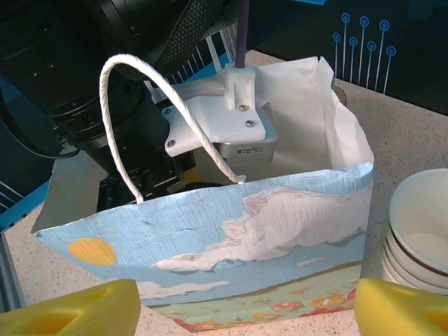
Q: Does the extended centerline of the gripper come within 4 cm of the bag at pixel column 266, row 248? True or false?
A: False.
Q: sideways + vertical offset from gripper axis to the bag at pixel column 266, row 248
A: Right: 1.5 cm, down: 5.7 cm.
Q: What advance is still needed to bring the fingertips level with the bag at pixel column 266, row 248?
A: Roughly 9.3 cm.
